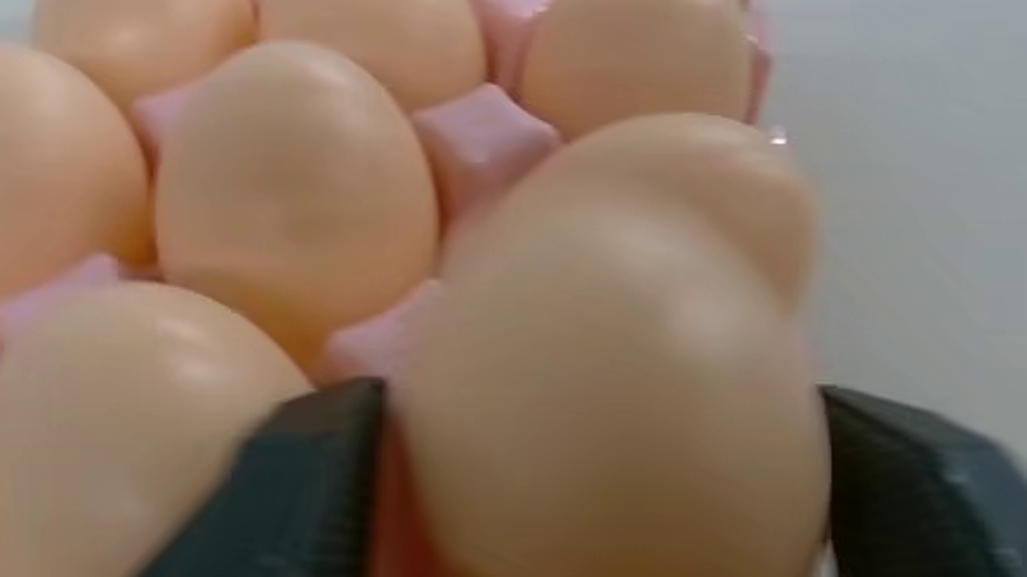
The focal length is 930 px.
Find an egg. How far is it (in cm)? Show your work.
Position in the image: (293, 191)
Edge pixels: (181, 119), (425, 276)
Size in pixels = √((425 − 181)² + (276 − 119)²) = 290 px
Real size ≈ 3.8 cm
Distance from the camera = focal length × real size ÷ size in pixels = 930 × 3.8 ÷ 290 = 12.2 cm
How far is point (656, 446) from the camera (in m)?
0.076
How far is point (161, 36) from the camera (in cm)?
14.7
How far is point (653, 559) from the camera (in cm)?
7.6
